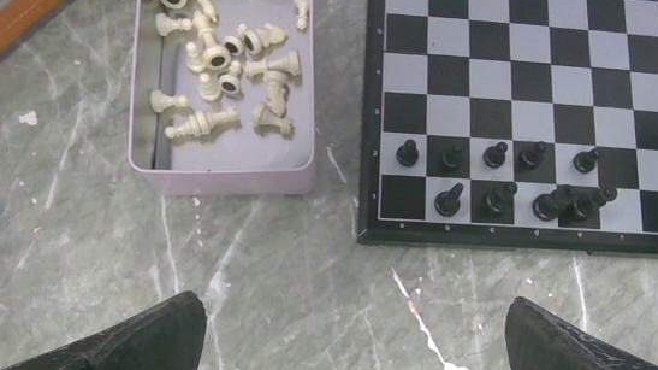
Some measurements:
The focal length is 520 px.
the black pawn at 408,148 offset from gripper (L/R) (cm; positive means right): 2.8
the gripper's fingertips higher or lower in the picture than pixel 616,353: higher
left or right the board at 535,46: right
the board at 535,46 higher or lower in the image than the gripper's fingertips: higher
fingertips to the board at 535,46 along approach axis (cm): 28.5
